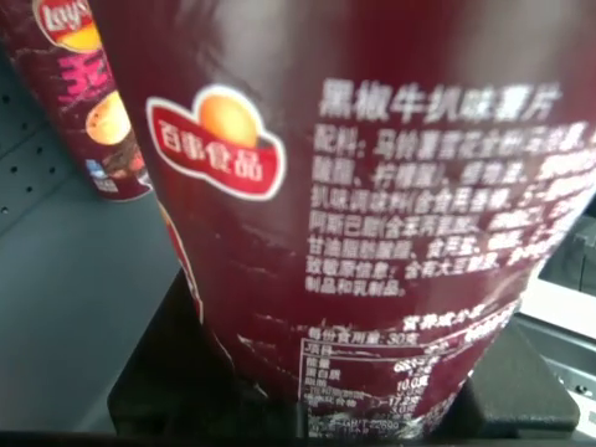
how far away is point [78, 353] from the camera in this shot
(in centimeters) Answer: Maybe 27.2 cm.
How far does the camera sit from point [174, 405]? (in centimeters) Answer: It's 6.5 cm away.
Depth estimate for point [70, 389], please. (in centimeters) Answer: The camera is 25.8 cm from point [70, 389].
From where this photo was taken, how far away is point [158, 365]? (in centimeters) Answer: About 7.0 cm from the camera.
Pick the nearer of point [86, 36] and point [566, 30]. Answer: Going with point [566, 30].
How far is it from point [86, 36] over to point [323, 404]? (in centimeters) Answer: Around 25.3 cm.
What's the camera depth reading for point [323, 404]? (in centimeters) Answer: 6.5 cm from the camera.
